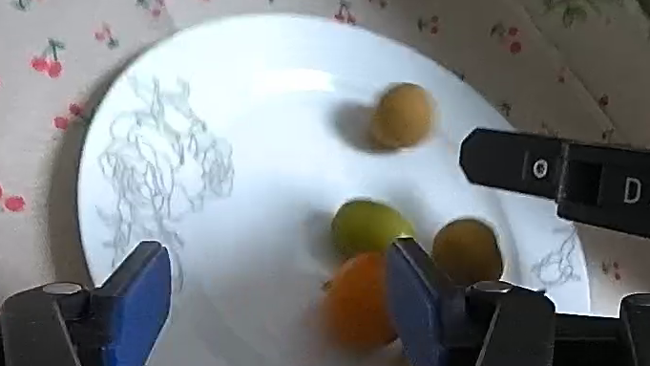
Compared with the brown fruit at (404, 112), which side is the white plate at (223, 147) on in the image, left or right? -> left
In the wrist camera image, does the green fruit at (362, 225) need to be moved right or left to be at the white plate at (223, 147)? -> left
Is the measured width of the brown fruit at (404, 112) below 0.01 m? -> Nope.
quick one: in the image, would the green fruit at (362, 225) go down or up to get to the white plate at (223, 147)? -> up
